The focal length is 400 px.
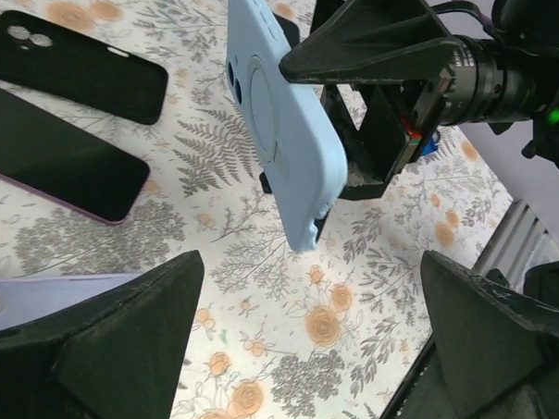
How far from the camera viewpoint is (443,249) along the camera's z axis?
0.550 metres

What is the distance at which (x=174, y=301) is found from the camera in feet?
0.407

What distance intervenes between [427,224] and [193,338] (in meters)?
0.362

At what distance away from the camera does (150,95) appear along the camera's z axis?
1.395 feet

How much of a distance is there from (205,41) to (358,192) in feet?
1.129

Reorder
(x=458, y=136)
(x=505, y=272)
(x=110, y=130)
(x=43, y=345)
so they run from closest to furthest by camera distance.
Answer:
1. (x=43, y=345)
2. (x=110, y=130)
3. (x=505, y=272)
4. (x=458, y=136)

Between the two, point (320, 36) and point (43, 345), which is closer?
point (43, 345)

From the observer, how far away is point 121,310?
9.3cm

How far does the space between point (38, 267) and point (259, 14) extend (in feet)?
0.842

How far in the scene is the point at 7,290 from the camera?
303mm

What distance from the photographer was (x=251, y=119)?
0.232 meters

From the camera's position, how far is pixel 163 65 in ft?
1.494

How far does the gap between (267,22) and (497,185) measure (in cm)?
63.7

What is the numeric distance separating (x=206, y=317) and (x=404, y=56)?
0.911 ft

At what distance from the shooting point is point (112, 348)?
88 millimetres

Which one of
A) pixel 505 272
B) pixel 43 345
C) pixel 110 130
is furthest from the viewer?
pixel 505 272

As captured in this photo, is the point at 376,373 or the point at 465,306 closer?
the point at 465,306

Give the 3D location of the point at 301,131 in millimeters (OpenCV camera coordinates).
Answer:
(10, -33, 169)

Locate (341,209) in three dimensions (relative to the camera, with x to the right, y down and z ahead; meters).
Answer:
(0.077, 0.000, 0.491)

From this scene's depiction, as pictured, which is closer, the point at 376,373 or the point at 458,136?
the point at 376,373

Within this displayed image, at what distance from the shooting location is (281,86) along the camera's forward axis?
7.12 inches

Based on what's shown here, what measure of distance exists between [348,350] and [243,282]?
13.4 centimetres

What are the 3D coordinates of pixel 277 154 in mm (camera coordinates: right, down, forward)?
(-1, -27, 201)
